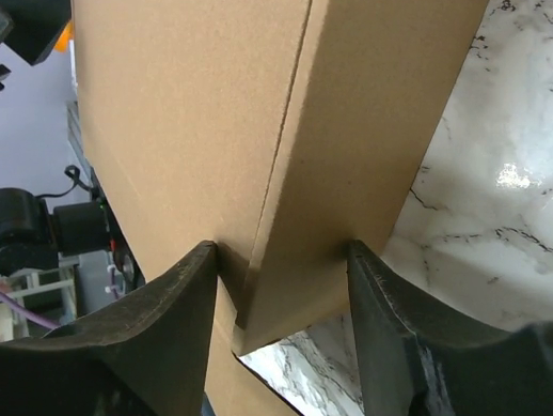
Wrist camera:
Measured from the camera, is the point at column 154, row 246 farther than the paper box at column 192, row 75? Reply YES or NO.
=> YES
Measured from the camera, is the point at column 351, row 297 farther than the point at column 396, row 356? Reply YES or NO.
=> YES
Measured from the camera, is the point at column 202, row 150 farther than the point at column 552, row 216? Reply YES or NO.
=> YES
Measured from the camera, is the point at column 537, row 297 farther than the point at column 382, row 297? Reply YES or NO.
=> YES
